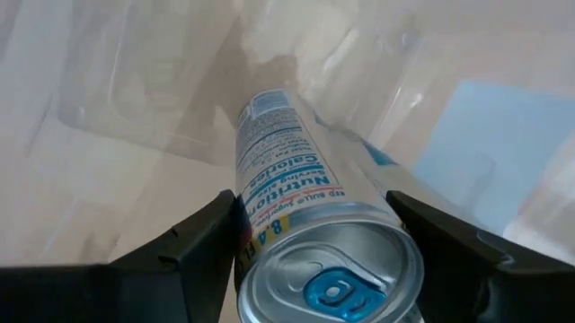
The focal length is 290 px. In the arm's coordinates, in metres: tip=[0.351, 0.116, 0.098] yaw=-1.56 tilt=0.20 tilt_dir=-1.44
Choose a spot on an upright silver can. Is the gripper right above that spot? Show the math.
Upright silver can: at (287, 179)
Going straight down, the gripper lands at: (314, 210)
Gap right in the picture: about -0.013 m
Gap up in the picture: about 0.018 m
Picture right, in the arm's axes = (cos(yaw), sin(yaw)) = (cos(-1.56), sin(-1.56)) = (0.011, -1.000)
Picture up, in the arm's axes = (-sin(yaw), cos(yaw)) = (1.000, 0.011)
Move = gap right * picture right + gap up * picture up = -0.013 * (0.011, -1.000) + 0.018 * (1.000, 0.011) = (0.018, 0.013) m
Target = tip + move = (0.351, 0.116) + (0.018, 0.013) = (0.369, 0.129) m
Distance to move = sqrt(0.018^2 + 0.013^2) = 0.022 m
Lined up (within 0.02 m)? 0.022 >= 0.02, so no
